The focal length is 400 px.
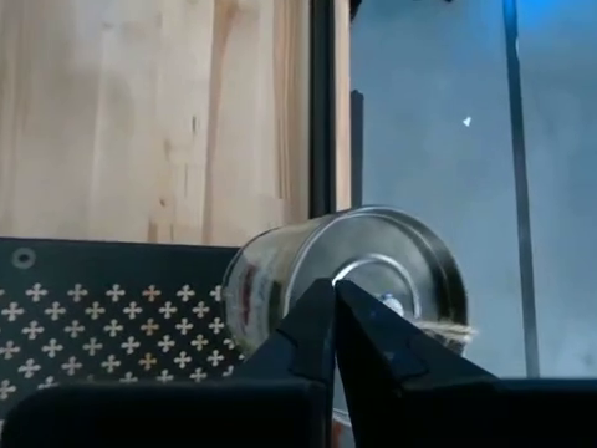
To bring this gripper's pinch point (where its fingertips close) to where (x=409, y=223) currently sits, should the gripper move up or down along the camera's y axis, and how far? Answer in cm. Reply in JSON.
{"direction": "up", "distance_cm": 1.9}

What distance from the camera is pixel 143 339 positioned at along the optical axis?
18.8 cm

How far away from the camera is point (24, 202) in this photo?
0.969 feet

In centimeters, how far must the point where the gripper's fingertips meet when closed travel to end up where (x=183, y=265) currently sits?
11.3

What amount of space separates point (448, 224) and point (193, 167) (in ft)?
4.520

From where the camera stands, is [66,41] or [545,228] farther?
[545,228]

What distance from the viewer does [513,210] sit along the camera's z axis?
169.2 cm

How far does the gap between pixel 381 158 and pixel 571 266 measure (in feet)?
3.448

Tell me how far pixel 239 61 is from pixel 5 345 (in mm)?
296

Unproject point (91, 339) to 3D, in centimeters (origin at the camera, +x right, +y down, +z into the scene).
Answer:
(-9.3, 5.2, 18.0)

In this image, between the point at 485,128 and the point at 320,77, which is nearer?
the point at 320,77

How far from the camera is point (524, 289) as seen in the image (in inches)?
65.02

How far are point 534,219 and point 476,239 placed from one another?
1.152 feet

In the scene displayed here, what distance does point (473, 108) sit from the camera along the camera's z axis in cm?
169.1

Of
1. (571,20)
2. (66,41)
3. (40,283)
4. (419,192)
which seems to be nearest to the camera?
(40,283)

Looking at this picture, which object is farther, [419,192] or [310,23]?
[419,192]

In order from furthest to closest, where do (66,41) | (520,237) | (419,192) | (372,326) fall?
1. (520,237)
2. (419,192)
3. (66,41)
4. (372,326)

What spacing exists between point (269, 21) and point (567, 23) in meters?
2.299

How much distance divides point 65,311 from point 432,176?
1.529 meters

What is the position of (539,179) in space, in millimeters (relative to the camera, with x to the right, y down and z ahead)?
(1073, -197, 1776)

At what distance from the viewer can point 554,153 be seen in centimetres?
183.8

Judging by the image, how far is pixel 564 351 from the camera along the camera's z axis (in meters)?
1.676

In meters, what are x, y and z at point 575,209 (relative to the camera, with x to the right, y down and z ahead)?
(1.280, -0.066, 1.837)

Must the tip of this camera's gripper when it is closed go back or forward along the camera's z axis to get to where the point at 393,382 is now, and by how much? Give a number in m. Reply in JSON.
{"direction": "back", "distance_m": 0.050}

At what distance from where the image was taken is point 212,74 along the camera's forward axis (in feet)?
1.188

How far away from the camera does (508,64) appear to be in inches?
71.49

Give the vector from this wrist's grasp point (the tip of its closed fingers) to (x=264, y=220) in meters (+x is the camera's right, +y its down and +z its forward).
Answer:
(-0.041, -0.022, 0.252)
